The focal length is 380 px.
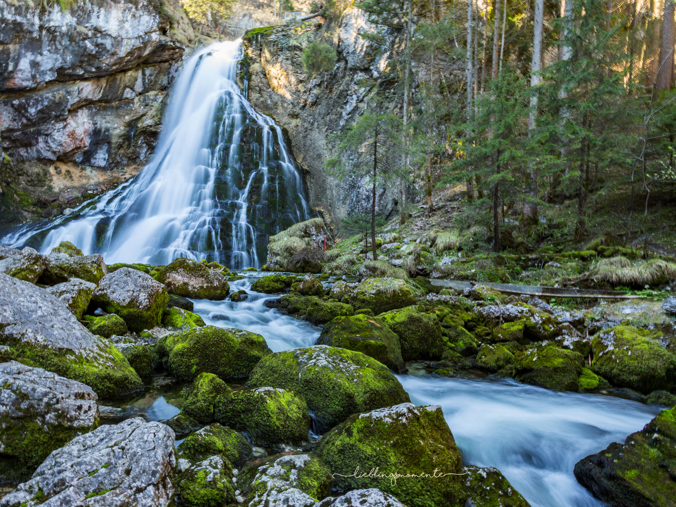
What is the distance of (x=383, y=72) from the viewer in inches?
886

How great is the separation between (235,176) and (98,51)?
11222 millimetres

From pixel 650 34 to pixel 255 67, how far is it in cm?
2211

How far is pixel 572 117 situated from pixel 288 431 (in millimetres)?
11583

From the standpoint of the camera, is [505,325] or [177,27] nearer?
[505,325]

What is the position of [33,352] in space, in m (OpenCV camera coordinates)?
(-3.13, 1.02, 3.86)

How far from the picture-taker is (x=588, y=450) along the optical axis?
4029 mm

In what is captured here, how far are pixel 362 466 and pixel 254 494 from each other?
85cm

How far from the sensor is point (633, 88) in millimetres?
11408

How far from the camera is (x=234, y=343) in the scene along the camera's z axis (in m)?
5.38

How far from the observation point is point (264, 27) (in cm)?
2805

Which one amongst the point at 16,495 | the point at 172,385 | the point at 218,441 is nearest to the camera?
the point at 16,495

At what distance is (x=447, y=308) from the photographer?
822cm

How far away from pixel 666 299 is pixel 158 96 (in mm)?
28635

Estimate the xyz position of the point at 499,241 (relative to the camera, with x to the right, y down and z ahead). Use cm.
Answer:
(460, -34, 1092)

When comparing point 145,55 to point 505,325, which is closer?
point 505,325

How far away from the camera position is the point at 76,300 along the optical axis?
5946 mm

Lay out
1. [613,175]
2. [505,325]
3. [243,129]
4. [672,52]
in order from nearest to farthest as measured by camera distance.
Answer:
1. [505,325]
2. [613,175]
3. [672,52]
4. [243,129]

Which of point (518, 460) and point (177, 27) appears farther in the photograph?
point (177, 27)

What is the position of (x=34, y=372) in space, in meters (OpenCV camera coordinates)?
(-2.53, 0.99, 3.14)

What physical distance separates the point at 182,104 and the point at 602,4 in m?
23.2

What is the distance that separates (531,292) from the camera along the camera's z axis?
8.76 m

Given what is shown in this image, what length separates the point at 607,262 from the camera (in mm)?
8798
